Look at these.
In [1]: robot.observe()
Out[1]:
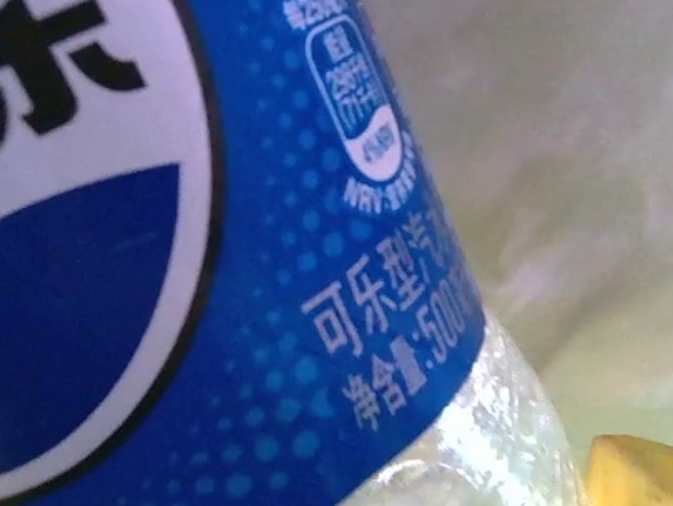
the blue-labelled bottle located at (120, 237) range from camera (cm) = 5.2
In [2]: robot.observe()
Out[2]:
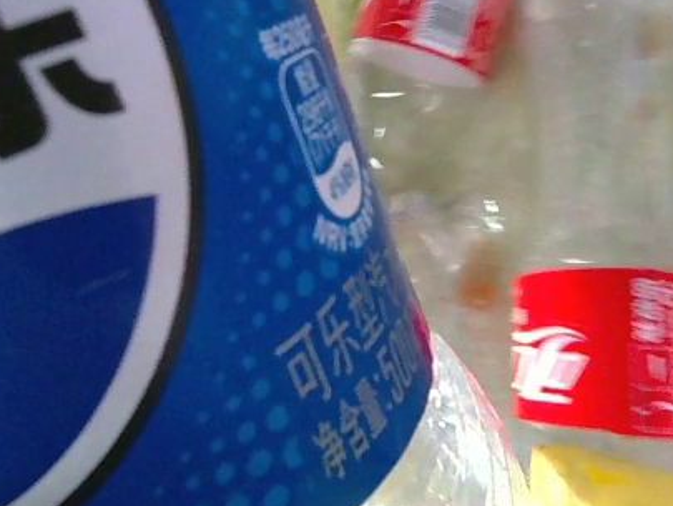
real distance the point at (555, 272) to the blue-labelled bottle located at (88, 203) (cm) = 17.0
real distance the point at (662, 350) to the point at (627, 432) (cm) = 2.4
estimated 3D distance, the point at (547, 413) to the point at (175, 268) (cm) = 16.5
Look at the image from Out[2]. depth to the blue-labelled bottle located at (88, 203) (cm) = 4.9
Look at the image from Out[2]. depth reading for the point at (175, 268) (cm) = 5.3
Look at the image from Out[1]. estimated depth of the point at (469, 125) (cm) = 11.9
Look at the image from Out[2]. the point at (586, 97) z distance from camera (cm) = 26.2
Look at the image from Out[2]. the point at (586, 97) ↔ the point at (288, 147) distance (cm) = 23.5
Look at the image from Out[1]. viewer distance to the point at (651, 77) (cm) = 11.6
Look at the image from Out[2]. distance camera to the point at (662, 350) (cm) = 17.9
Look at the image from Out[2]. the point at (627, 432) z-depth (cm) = 17.8
